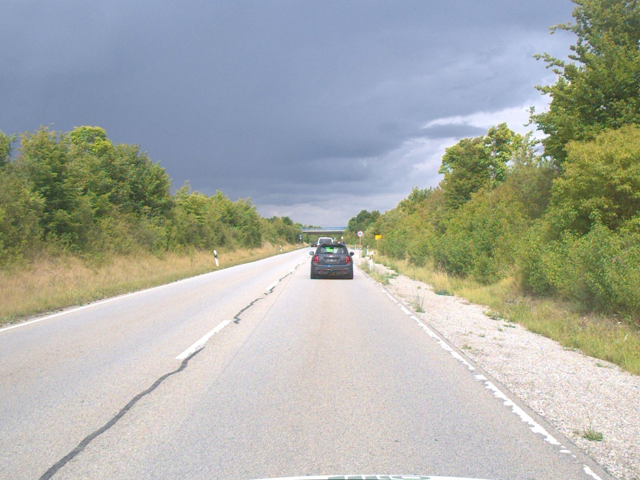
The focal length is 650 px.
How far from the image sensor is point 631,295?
455 inches

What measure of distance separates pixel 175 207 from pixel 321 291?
25.9 meters

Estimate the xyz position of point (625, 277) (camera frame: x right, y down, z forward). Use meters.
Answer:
(5.61, 0.65, 11.67)

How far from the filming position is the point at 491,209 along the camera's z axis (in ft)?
91.0

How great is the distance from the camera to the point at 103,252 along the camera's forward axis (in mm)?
30434

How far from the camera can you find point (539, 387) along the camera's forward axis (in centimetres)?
701

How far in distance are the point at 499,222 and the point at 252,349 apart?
18.8m

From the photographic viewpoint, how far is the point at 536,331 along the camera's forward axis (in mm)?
12935

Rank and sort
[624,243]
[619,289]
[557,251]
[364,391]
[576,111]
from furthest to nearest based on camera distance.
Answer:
[576,111] → [557,251] → [624,243] → [619,289] → [364,391]

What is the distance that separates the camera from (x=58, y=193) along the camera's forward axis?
26838 millimetres

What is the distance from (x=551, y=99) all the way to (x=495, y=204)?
6.13 m

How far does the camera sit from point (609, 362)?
31.2 ft

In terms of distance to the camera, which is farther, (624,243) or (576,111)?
(576,111)

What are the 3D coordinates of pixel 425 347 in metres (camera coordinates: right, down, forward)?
(1.55, 1.51, 9.47)

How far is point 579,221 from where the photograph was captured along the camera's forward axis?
1735 centimetres

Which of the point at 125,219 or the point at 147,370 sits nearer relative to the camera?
the point at 147,370

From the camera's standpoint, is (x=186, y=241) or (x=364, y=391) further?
(x=186, y=241)

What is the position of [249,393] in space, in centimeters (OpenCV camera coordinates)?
(-72, 150, 666)

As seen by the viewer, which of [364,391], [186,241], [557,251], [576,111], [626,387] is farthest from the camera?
[186,241]

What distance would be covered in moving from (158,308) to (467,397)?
9920mm

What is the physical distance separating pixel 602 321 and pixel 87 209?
22101 millimetres

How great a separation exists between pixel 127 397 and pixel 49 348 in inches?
137

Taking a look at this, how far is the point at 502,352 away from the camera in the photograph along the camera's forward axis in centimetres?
928
